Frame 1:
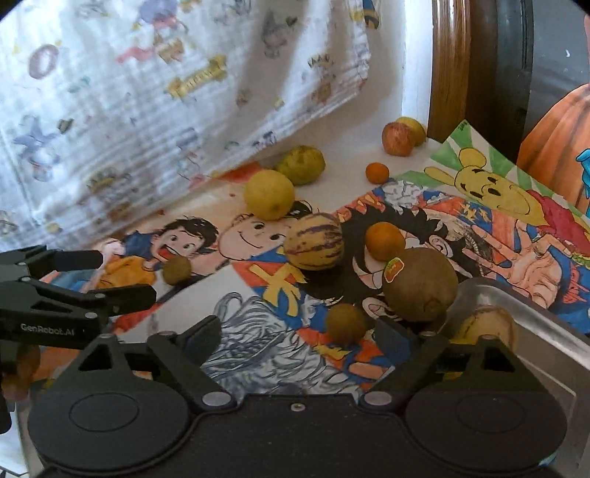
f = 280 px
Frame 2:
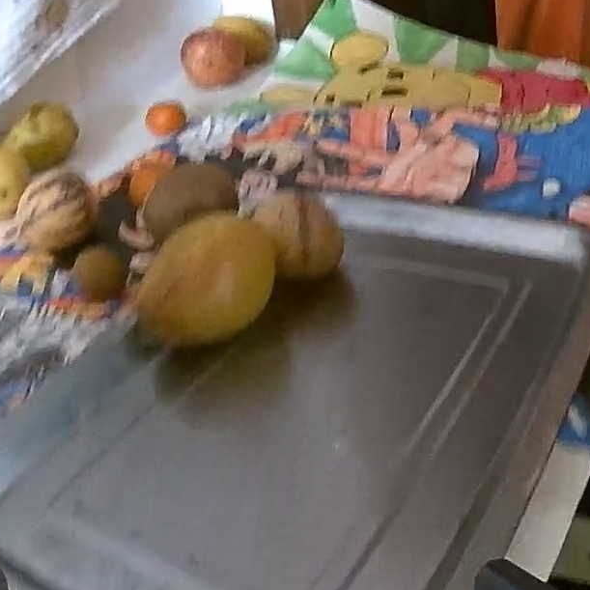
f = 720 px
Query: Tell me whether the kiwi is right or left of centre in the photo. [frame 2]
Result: Left
